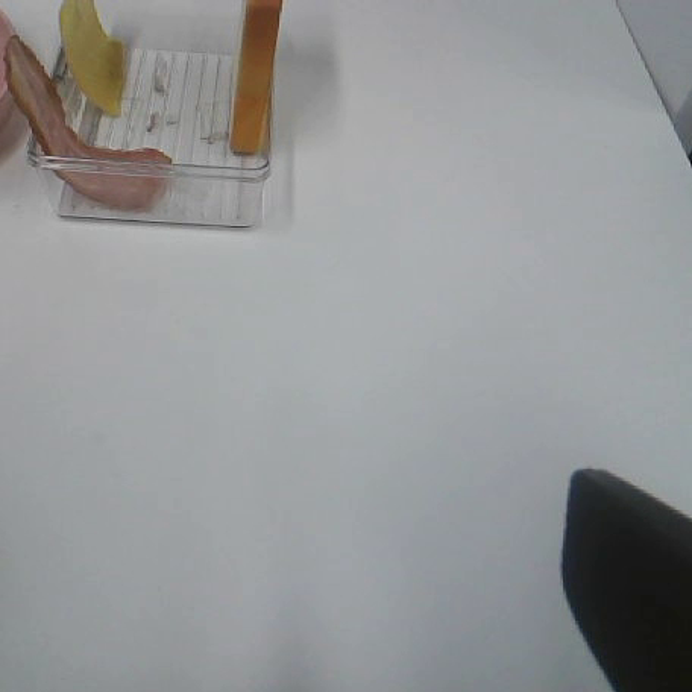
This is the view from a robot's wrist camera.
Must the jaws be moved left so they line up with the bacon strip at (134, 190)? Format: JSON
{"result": true}
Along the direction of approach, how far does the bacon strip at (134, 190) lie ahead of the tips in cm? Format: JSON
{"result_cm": 33.7}
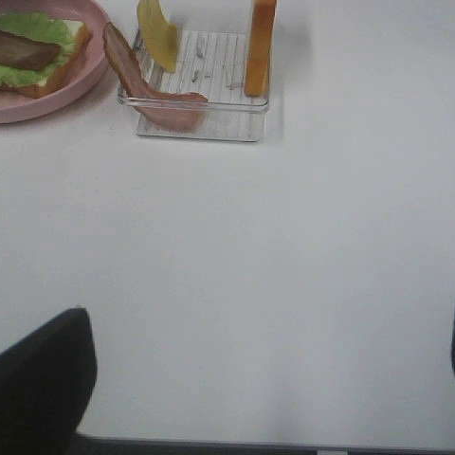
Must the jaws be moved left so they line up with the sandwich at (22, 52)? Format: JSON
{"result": true}
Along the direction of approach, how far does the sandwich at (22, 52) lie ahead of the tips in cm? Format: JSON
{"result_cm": 38.4}
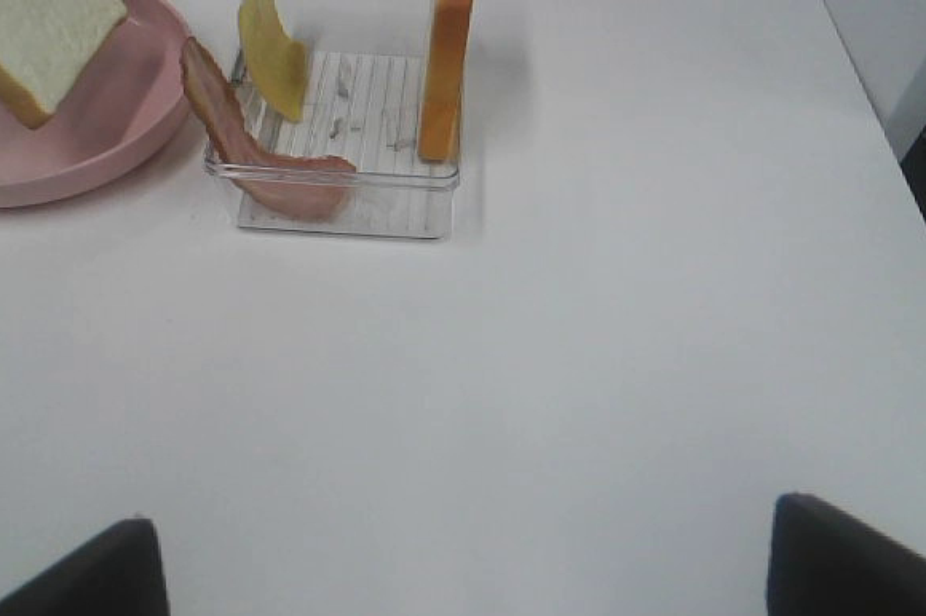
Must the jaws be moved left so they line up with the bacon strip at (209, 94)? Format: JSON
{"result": true}
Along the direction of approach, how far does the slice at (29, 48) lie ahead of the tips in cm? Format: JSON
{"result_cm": 36.6}
